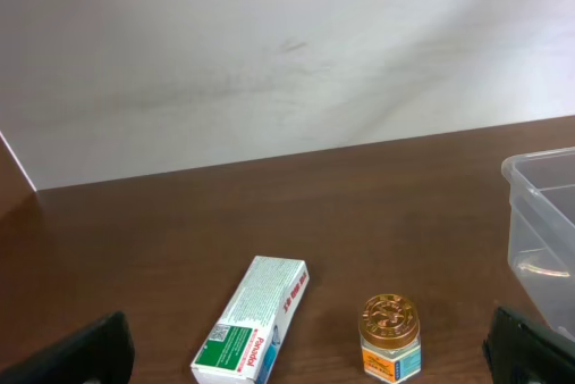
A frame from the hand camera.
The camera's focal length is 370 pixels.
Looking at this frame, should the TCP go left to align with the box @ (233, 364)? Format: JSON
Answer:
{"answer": true}
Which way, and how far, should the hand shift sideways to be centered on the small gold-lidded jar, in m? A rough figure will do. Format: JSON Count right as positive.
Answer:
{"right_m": 0.05}
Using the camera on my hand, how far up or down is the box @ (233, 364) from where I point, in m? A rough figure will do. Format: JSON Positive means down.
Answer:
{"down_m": 0.14}
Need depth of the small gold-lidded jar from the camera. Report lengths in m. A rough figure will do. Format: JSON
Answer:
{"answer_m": 0.24}
